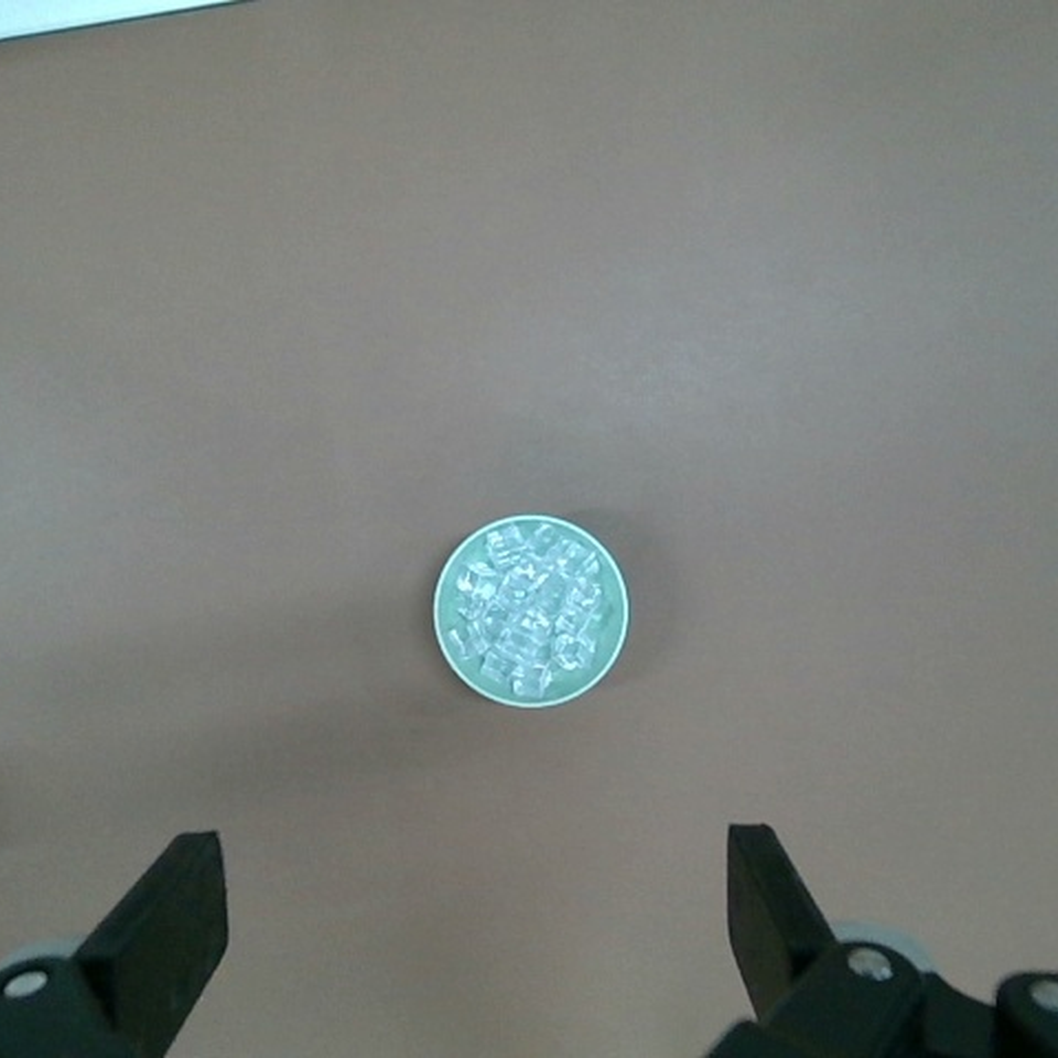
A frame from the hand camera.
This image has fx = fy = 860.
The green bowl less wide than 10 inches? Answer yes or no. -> yes
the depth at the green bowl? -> 23.3 inches
